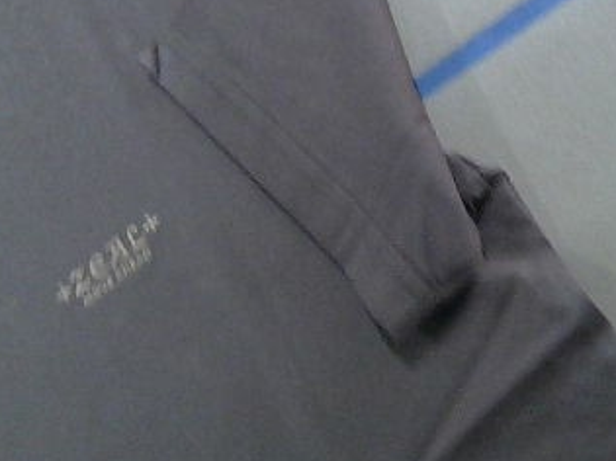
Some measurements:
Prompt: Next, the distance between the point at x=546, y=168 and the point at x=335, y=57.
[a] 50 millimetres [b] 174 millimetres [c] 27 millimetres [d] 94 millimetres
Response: [d]

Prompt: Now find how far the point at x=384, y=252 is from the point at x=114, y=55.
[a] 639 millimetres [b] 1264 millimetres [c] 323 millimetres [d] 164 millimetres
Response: [d]

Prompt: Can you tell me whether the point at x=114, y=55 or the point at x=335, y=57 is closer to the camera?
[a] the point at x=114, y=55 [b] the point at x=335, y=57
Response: [b]

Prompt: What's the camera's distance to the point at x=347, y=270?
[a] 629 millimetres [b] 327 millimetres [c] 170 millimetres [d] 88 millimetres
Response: [b]

